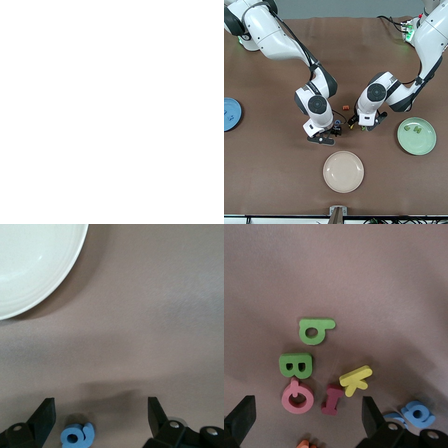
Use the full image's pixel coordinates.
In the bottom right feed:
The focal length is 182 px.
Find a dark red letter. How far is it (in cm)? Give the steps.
Location: (332, 399)
Endpoints: (327, 414), (337, 384)
Apparent size = √((337 − 327)² + (414 − 384)²) = 32 px
Actual size ≈ 3.4 cm
Depth = focal length × actual size ÷ apparent size = 182 × 3.4 ÷ 32 = 19.3 cm
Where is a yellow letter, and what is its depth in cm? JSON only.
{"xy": [355, 381], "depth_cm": 17.9}
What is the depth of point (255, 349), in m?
0.175
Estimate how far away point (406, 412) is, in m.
0.192
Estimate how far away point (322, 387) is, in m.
0.189
